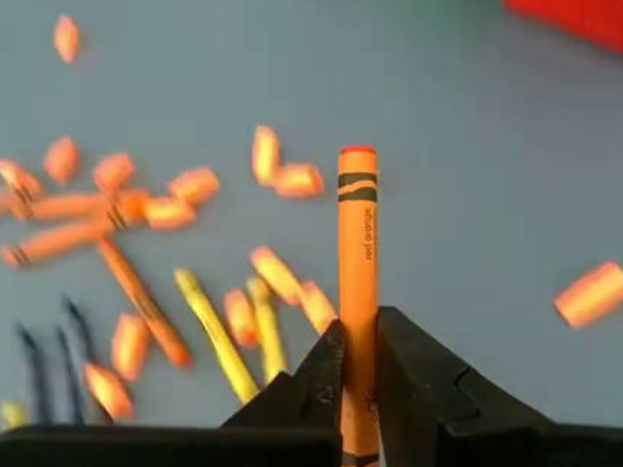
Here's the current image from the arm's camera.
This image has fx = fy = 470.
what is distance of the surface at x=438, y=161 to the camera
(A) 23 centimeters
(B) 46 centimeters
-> (A)
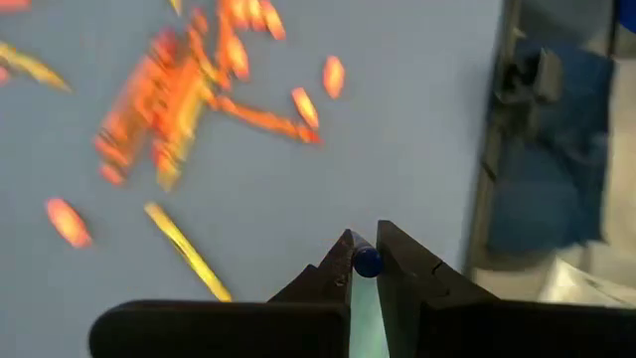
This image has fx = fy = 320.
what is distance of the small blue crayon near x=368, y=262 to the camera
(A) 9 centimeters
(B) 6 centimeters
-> (A)
